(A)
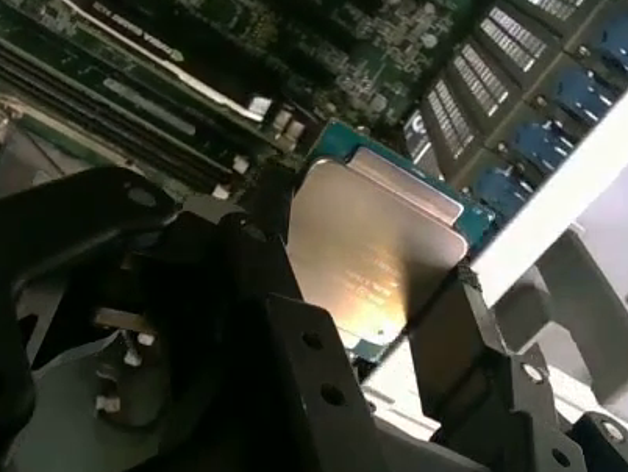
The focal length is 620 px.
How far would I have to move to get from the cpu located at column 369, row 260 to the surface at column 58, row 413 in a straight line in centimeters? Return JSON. {"estimate_cm": 27.8}
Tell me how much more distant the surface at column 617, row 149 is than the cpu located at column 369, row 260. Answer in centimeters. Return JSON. {"estimate_cm": 2.5}
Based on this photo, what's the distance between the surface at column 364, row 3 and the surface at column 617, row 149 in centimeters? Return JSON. {"estimate_cm": 16.3}
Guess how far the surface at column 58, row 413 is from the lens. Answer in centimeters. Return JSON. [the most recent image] {"estimate_cm": 35.6}
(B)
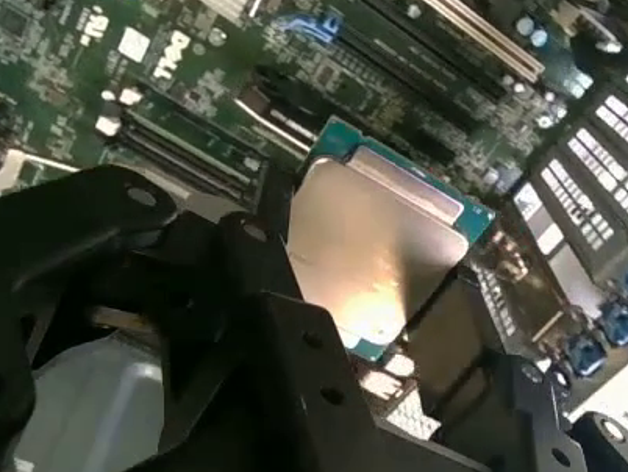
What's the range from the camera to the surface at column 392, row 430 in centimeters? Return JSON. {"estimate_cm": 8.7}
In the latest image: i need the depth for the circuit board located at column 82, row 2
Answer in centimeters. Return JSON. {"estimate_cm": 30.9}
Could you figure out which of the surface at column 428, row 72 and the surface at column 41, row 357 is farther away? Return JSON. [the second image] {"estimate": "surface at column 428, row 72"}
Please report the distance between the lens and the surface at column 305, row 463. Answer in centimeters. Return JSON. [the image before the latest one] {"estimate_cm": 6.6}
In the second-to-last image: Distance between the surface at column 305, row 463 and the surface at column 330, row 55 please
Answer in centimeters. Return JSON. {"estimate_cm": 27.4}
